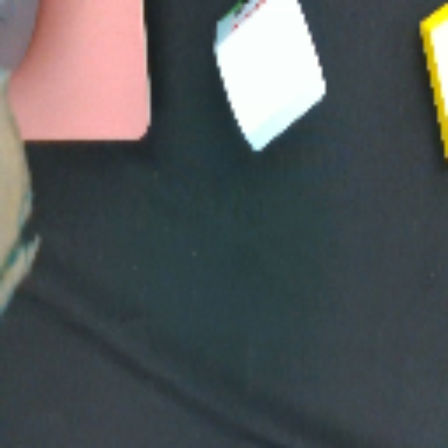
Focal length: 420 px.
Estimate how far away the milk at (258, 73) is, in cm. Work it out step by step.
Physical span ≈ 5.4 cm
Opposite edges: (226, 84), (316, 54)
Span in the image = √((316 - 226)² + (84 - 54)²) = 95 px
Distance = focal length × physical span / span in the image = 420 × 5.4 / 95 = 23.9 cm
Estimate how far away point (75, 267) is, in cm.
36.1
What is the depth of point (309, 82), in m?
0.255
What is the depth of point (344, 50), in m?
0.309
